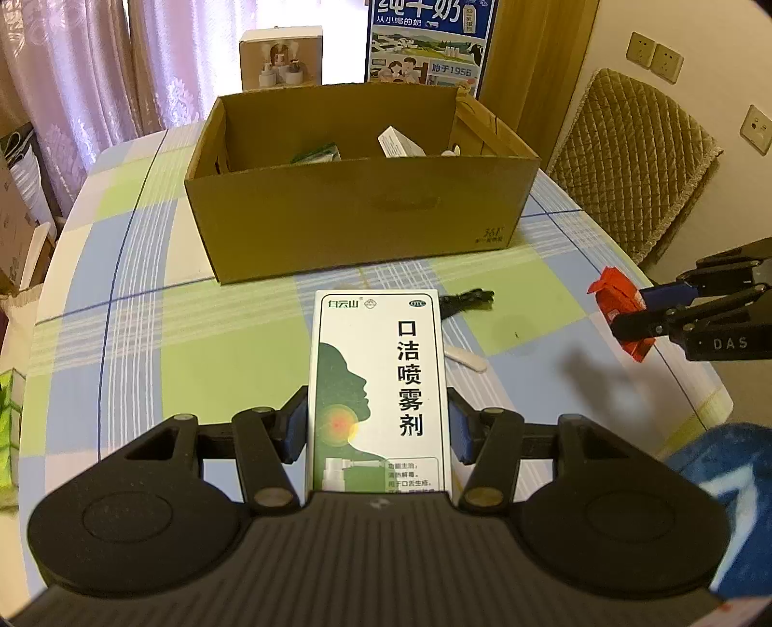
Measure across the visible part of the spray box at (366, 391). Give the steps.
True size ≈ 4.9 cm
Opposite edges: (308, 392), (445, 390)
Size in the image = √((445 − 308)² + (392 − 390)²) = 137 px
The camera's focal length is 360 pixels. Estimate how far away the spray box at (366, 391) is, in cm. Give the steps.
Distance = focal length × true size / size in the image = 360 × 4.9 / 137 = 12.9 cm
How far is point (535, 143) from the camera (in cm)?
96.9
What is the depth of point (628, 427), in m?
0.272
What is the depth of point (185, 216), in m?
0.396
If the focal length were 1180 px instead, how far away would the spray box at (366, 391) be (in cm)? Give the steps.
Distance = focal length × true size / size in the image = 1180 × 4.9 / 137 = 42.2 cm
